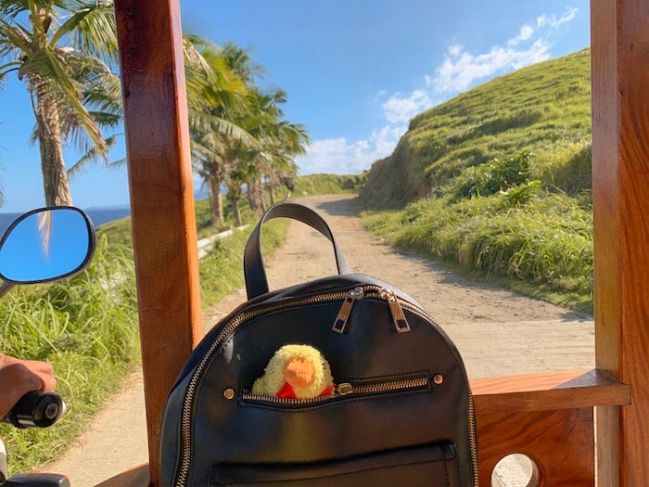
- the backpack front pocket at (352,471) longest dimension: 209mm.
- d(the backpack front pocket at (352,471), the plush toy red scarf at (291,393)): 85mm.
